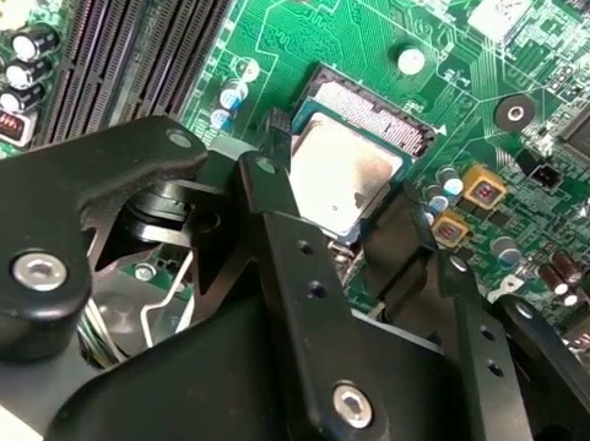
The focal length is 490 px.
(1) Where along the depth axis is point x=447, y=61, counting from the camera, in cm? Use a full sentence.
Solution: Point x=447, y=61 sits 14 cm from the camera.
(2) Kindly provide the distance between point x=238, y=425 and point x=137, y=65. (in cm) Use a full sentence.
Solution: Going straight from point x=238, y=425 to point x=137, y=65 covers 11 cm.
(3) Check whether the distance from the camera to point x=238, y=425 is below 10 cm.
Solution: yes
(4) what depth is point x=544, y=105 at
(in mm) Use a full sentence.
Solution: From the lens, point x=544, y=105 is about 143 mm away.
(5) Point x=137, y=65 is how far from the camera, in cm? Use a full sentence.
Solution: Point x=137, y=65 is at a depth of 14 cm.
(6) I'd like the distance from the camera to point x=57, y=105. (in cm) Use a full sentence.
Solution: From where the picture was taken, point x=57, y=105 is about 15 cm away.
